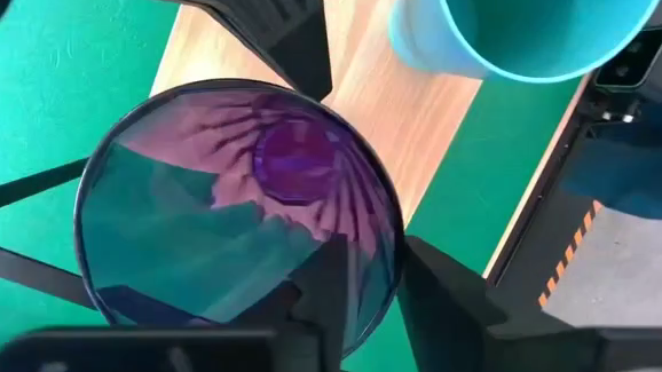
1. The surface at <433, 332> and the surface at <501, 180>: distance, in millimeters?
about 275 millimeters
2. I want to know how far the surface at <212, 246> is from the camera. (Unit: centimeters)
about 12.6 centimeters
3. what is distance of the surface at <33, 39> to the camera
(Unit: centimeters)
about 27.6 centimeters
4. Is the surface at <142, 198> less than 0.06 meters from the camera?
no
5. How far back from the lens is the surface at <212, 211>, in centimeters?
about 12.7 centimeters
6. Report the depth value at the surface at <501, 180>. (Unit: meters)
about 0.316 meters
